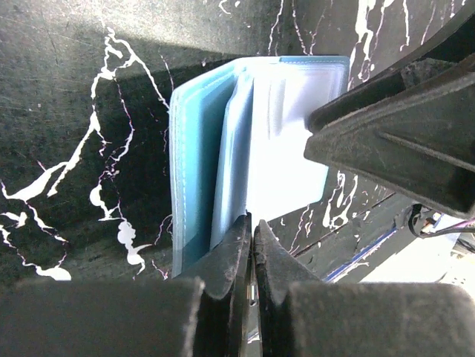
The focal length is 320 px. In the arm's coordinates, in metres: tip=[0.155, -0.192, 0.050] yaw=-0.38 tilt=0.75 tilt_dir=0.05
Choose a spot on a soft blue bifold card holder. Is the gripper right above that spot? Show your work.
Soft blue bifold card holder: pixel (242, 170)
Where the gripper would land: (207, 184)
Gap right in the image ≈ 0.008 m
Gap up in the image ≈ 0.016 m
Image right, in the arm's axes = (cos(yaw), sin(yaw)) = (cos(-0.38), sin(-0.38)) = (0.929, -0.371)
Image up, in the arm's axes = (-sin(yaw), cos(yaw)) = (0.371, 0.929)
Move = gap right × image right + gap up × image up = 0.008 × (0.929, -0.371) + 0.016 × (0.371, 0.929) = (0.013, 0.012) m
Target = tip + move = (0.155, -0.192) + (0.013, 0.012) = (0.168, -0.180) m
Length of the move = √(0.013² + 0.012²) = 0.018 m
Lined up (within 0.02 m)? 0.018 < 0.02, so yes
